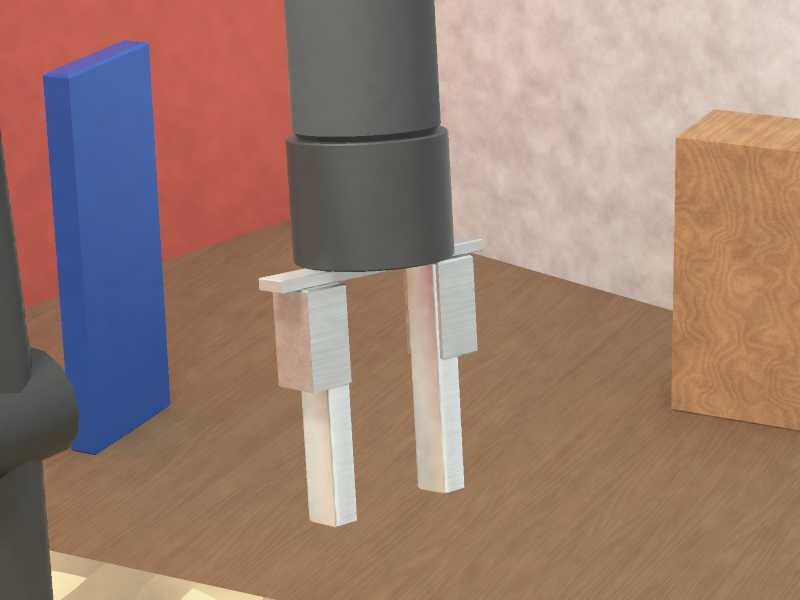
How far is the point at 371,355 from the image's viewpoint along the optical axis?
14.196ft

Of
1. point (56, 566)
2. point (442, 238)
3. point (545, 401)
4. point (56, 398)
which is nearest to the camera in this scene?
point (442, 238)

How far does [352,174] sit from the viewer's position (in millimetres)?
1127

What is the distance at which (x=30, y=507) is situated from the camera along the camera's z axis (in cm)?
138.8

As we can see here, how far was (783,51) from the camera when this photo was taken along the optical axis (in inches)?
164.24

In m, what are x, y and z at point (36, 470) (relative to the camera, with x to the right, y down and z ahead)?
(-0.205, 0.096, 1.388)

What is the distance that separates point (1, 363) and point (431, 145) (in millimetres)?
335

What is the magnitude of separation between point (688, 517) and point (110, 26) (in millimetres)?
1579

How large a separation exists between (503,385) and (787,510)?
659mm

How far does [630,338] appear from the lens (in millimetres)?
4376

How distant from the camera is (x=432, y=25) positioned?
1.142 m

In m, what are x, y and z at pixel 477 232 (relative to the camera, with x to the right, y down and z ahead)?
(0.152, -0.132, 4.806)

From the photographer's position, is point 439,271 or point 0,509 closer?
point 439,271

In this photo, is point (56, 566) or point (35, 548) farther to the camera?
point (56, 566)

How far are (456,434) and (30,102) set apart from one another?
3393 millimetres

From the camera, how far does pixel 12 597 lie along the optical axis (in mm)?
1399

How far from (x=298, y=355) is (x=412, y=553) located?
246.7 centimetres

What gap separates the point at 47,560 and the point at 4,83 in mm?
3124

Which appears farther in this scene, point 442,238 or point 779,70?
point 779,70

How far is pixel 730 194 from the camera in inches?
152.99

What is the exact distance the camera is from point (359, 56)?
1.120 m

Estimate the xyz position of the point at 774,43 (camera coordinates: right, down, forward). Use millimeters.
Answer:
(637, -437, 4180)

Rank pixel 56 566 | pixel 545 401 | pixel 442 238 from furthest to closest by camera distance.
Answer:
pixel 545 401 > pixel 56 566 > pixel 442 238
